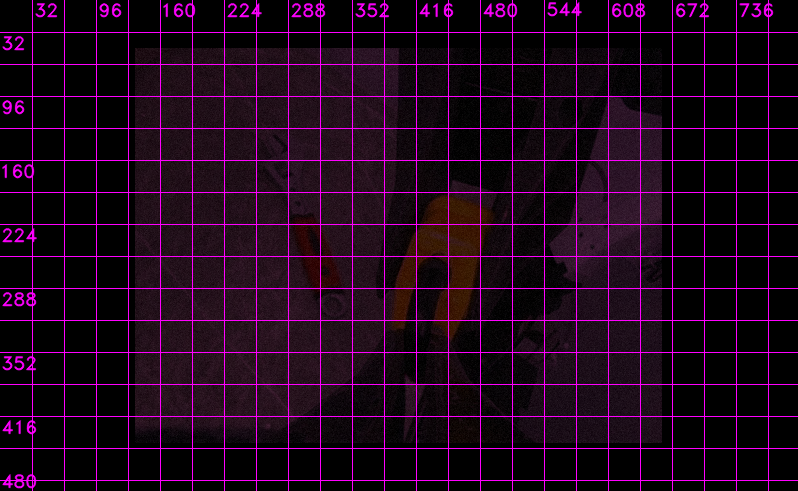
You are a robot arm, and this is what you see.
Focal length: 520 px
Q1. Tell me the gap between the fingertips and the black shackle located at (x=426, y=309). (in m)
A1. 0.01 metres

